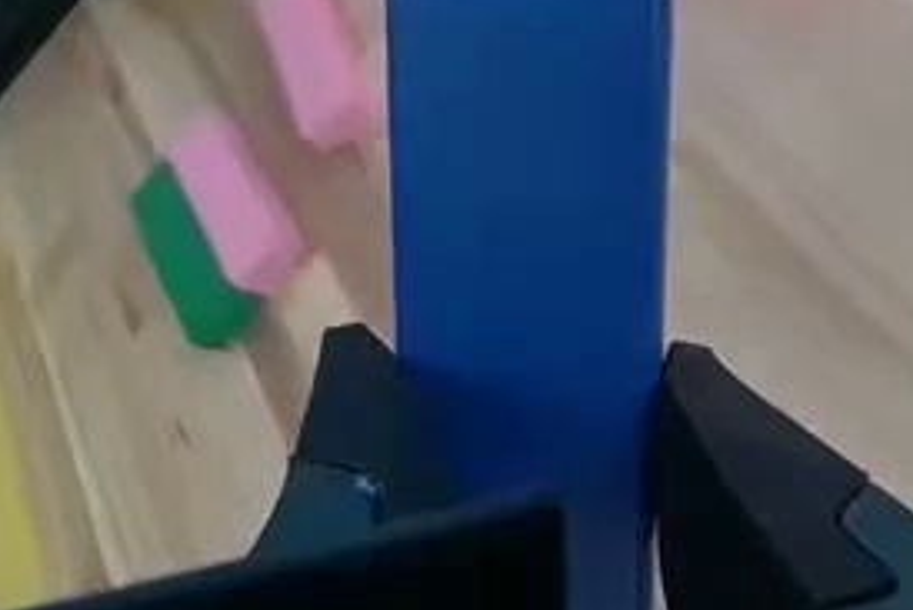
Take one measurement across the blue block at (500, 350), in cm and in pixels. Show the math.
Actual size ≈ 2.5 cm
Edge pixels: (398, 350), (661, 350)
Size in the image = 661 − 398 = 263 px
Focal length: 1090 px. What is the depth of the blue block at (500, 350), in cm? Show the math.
Depth = focal length × actual size ÷ size in the image = 1090 × 2.5 ÷ 263 = 10.4 cm
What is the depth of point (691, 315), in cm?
27.7
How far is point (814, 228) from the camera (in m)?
0.27
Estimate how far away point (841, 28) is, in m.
0.28
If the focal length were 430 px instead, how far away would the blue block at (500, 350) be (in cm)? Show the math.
Depth = focal length × actual size ÷ size in the image = 430 × 2.5 ÷ 263 = 4.1 cm
